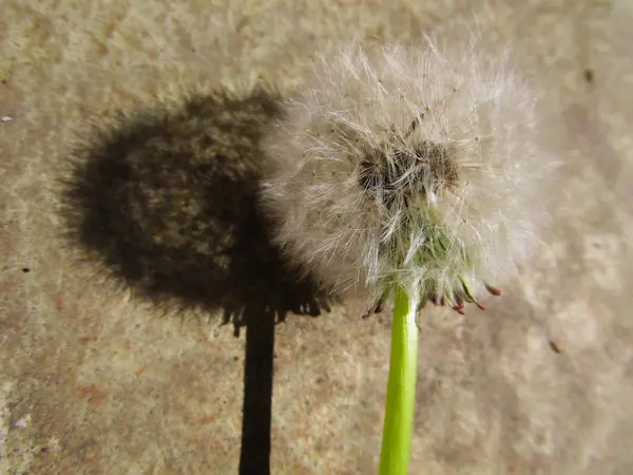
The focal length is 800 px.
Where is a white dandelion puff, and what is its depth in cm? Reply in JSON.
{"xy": [409, 172], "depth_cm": 11.3}
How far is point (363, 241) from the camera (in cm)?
11.6
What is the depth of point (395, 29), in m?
0.141
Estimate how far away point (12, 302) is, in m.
0.126
